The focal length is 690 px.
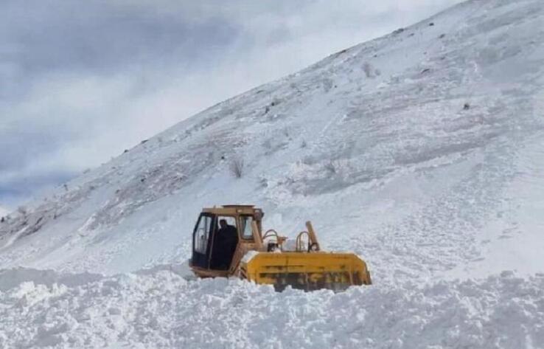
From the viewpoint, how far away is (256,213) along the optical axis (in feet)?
42.4

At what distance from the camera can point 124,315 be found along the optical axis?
8953mm

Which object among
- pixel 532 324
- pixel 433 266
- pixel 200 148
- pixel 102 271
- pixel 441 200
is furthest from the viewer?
pixel 200 148

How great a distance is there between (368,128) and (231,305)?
1373cm

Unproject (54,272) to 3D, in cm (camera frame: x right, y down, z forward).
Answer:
(-463, 209, 1468)

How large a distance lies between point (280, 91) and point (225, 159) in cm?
1013

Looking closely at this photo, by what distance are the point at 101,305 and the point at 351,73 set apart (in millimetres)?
22627

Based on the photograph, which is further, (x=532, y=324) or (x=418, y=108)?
(x=418, y=108)

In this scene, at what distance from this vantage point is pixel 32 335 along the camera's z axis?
857cm

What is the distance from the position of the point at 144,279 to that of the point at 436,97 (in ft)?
47.6

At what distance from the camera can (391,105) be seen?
22.8 m

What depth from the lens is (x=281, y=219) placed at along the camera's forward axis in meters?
17.7

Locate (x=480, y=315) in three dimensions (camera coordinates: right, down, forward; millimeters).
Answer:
(1962, 1326, 6488)

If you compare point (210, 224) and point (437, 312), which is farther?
point (210, 224)

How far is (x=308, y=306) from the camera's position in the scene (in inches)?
311

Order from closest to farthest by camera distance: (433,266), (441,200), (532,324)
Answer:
1. (532,324)
2. (433,266)
3. (441,200)

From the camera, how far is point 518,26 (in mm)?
25984

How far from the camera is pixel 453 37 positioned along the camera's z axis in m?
28.6

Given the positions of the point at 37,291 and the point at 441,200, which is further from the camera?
the point at 441,200

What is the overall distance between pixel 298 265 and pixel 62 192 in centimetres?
2664

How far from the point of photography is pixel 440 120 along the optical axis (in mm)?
20172

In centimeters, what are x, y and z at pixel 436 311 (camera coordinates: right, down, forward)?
(163, 136, 684)

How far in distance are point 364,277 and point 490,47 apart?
53.9 feet
